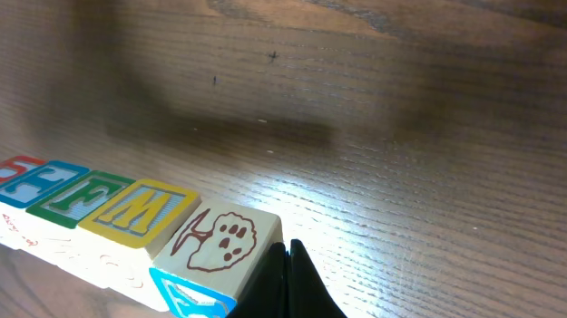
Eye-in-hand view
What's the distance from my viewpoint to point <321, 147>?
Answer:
It's about 15.4 cm away.
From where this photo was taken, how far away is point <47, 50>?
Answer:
Its depth is about 20.8 cm.
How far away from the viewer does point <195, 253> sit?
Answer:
The camera is 9.0 cm from point <195, 253>.
